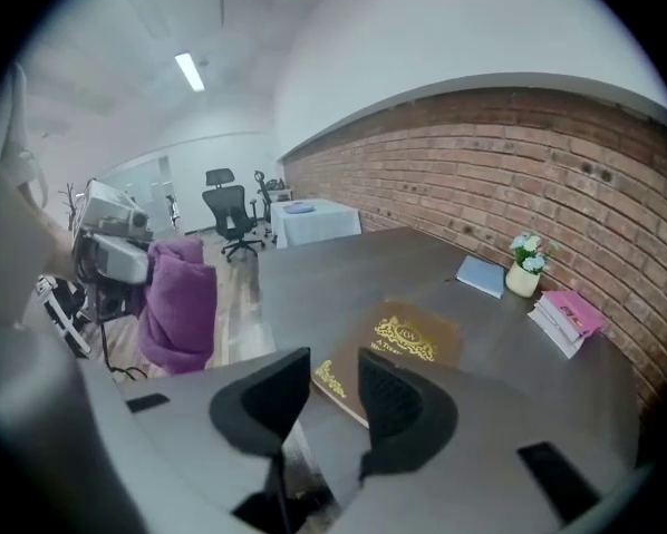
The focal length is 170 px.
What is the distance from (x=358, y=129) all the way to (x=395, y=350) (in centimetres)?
138.7

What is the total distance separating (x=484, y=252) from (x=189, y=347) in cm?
87.6

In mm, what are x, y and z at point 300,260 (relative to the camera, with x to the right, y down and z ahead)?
(-109, -22, 550)

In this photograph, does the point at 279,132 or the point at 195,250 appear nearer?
the point at 195,250

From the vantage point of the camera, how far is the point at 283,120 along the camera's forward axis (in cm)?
222.7

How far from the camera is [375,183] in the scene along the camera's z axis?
105.2 cm

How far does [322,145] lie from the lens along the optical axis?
5.146 feet

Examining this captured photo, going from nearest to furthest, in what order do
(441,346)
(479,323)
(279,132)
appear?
(441,346), (479,323), (279,132)

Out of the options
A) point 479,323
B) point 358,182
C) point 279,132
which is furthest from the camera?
point 279,132

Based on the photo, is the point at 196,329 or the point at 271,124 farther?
the point at 271,124

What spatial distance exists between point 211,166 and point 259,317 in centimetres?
351.3

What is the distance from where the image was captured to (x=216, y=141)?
8.436 ft

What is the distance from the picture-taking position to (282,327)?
314 millimetres

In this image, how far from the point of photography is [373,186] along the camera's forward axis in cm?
108.1

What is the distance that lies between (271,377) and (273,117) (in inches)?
172.12

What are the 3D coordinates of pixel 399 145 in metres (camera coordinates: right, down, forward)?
(0.371, -0.680, 0.786)

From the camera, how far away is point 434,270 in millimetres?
496

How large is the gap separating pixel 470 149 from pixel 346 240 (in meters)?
0.651

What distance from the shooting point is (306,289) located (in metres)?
0.420

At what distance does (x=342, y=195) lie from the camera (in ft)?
4.805

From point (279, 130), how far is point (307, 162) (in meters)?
1.463

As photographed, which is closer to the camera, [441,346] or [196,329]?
[196,329]

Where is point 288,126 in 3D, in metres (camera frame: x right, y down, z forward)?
(-0.688, -2.143, 2.081)
